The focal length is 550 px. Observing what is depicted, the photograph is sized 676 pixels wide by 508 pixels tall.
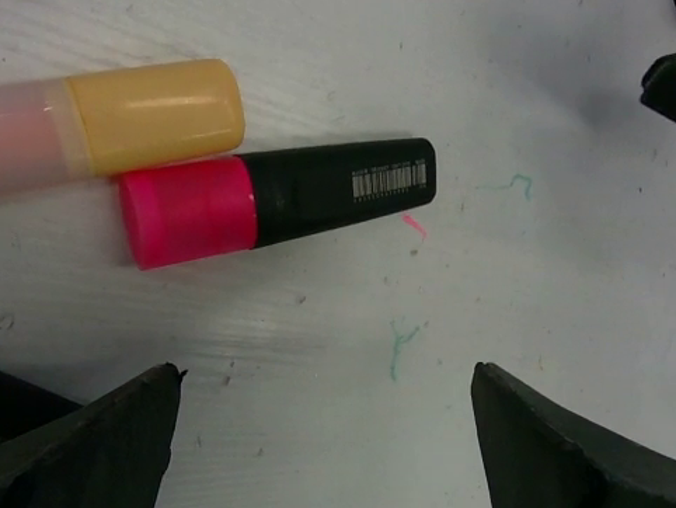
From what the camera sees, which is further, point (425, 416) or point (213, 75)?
point (425, 416)

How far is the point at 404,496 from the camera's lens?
23.1 cm

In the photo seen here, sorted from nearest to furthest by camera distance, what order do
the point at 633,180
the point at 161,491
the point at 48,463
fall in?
the point at 48,463 < the point at 161,491 < the point at 633,180

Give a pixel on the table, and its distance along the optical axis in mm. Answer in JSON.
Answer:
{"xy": [578, 270], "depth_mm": 270}

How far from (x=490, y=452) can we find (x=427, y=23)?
0.145 meters

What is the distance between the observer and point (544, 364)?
26.9 centimetres

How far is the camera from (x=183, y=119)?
0.455ft

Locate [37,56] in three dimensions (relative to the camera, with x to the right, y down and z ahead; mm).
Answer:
(-72, -47, 135)

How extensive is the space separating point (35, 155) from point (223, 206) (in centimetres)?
4.4

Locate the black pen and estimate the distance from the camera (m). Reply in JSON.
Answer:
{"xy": [340, 190], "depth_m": 0.169}

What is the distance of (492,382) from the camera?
0.421 feet

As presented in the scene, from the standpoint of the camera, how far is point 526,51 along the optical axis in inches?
8.77

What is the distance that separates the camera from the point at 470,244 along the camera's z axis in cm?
22.6

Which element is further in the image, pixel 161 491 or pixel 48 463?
pixel 161 491

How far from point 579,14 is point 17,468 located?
256mm

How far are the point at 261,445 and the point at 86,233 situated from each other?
91 mm

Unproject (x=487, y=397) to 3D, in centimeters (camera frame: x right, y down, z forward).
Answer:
(3.7, 3.6, 13.2)

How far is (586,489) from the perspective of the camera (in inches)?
3.04

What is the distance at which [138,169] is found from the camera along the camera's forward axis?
0.139 metres
